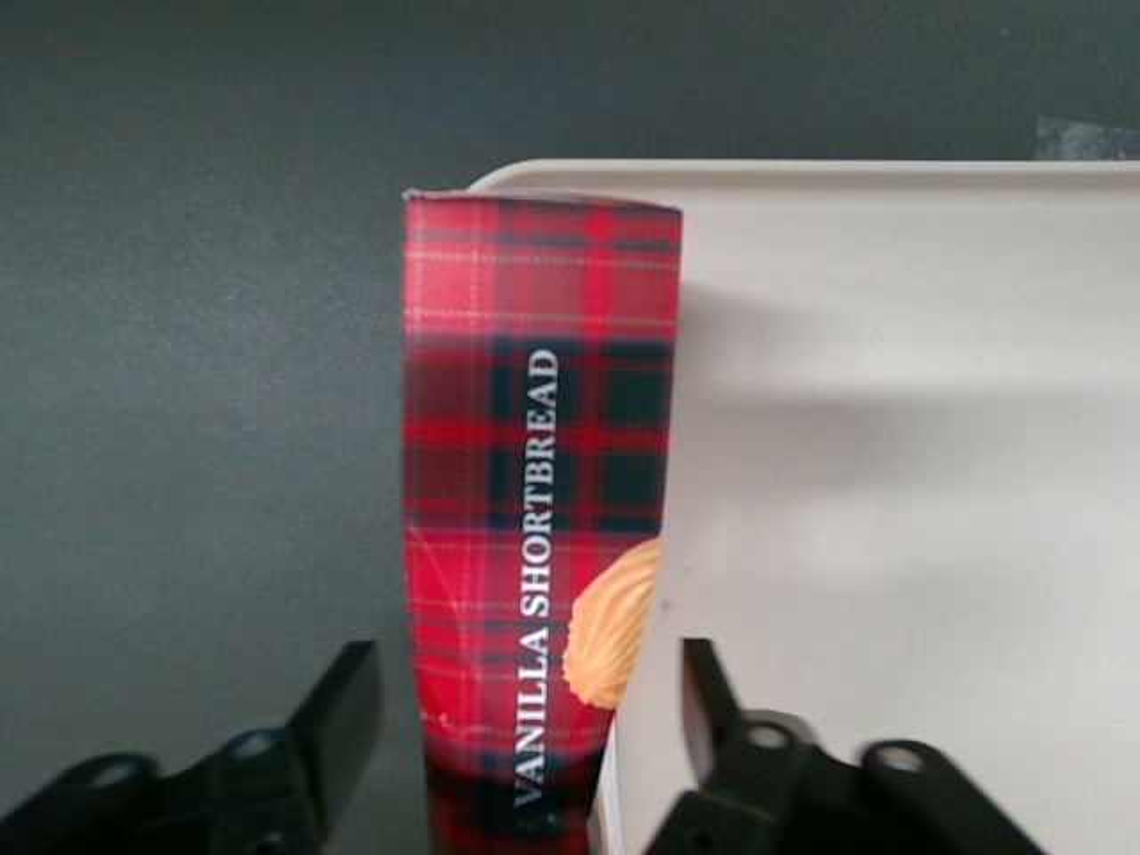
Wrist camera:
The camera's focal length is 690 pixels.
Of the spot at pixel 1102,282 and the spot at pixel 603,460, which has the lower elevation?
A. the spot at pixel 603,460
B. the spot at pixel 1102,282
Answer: B
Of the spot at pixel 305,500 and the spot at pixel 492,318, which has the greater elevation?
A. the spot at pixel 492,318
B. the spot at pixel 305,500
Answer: A
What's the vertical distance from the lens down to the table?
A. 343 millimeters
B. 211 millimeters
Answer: B
